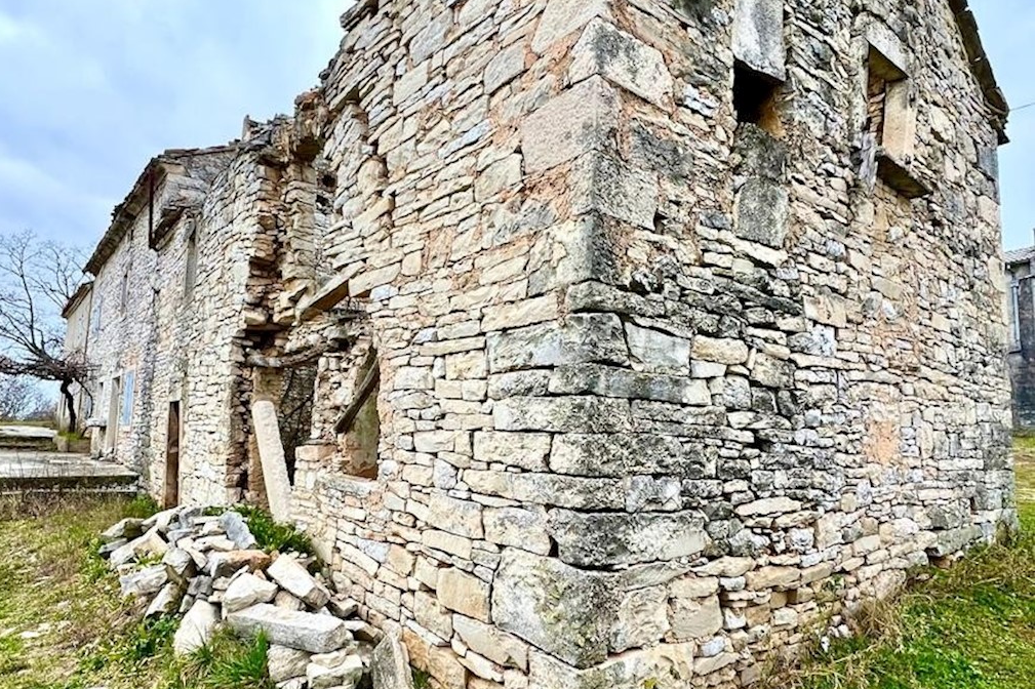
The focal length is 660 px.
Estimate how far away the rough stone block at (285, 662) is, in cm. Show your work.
Opposite edges: (266, 661), (309, 661)
Real span ≈ 26.1 cm
Span in pixels = 309 - 266 = 43 px
Distance = focal length * real span / span in pixels = 660 * 26.1 / 43 = 400.6 cm
